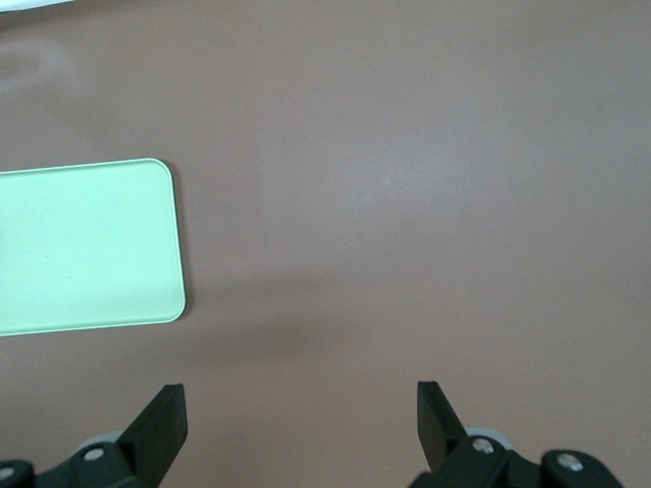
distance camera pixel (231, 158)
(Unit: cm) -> 62.6
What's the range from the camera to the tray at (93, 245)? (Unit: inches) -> 25.1
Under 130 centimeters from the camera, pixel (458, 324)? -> Yes.
